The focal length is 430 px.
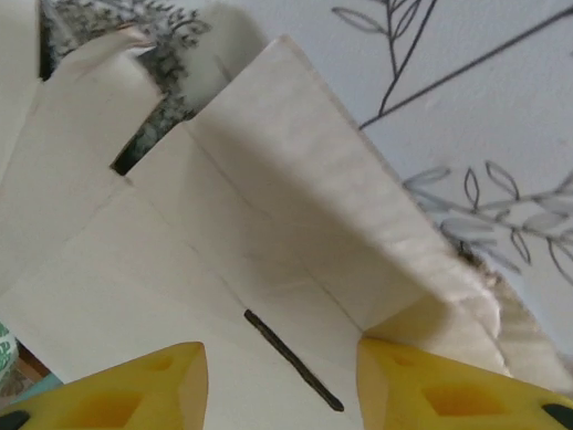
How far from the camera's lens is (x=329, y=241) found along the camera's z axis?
3.30 inches

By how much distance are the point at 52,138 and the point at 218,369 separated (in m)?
0.095

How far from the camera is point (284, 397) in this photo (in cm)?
14.1

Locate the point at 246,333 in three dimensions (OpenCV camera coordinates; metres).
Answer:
(-0.012, 0.035, 0.128)

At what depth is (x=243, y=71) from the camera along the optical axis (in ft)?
0.225

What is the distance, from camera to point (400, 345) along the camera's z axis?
0.283 feet

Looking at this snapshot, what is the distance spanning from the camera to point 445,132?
0.058m

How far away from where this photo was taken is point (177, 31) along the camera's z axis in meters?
0.071

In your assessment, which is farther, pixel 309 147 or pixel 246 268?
pixel 246 268

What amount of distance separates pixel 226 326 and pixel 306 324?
35mm

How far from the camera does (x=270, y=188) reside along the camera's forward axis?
0.083 meters

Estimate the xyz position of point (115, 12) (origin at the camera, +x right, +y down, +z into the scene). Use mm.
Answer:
(-31, -37, 75)

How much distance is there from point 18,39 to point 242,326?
3.66 inches

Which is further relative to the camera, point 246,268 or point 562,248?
point 246,268

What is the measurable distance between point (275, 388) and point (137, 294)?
5.9 centimetres

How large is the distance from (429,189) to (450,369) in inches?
1.30

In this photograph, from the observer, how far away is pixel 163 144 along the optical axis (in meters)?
0.091

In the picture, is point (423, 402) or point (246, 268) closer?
point (423, 402)

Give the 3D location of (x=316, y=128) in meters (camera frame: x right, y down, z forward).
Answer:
(0.005, -0.014, 0.069)

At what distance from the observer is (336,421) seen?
0.134m
